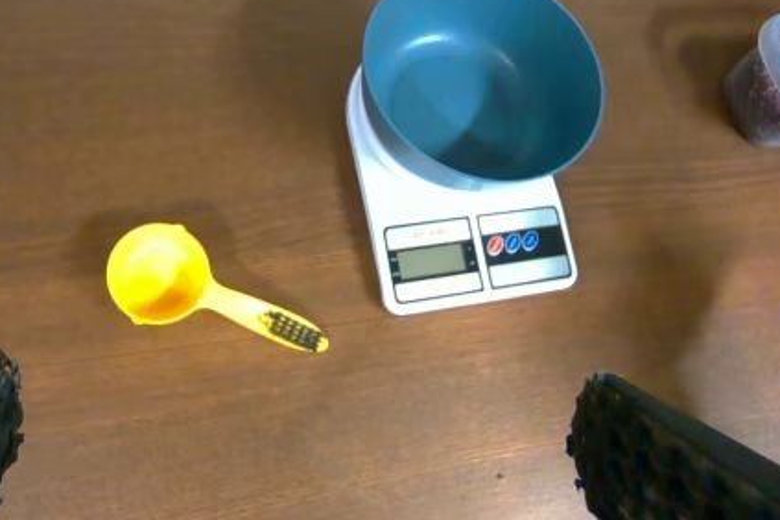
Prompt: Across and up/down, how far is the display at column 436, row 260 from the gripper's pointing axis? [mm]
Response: It's 93 mm right and 166 mm down.

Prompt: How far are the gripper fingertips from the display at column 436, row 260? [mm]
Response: 354 mm away.

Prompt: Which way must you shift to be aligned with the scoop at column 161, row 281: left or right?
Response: I'm going with left.

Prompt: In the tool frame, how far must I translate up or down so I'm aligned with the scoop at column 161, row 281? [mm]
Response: Move 164 mm down.

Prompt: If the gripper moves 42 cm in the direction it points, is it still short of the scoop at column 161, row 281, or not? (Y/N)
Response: N.

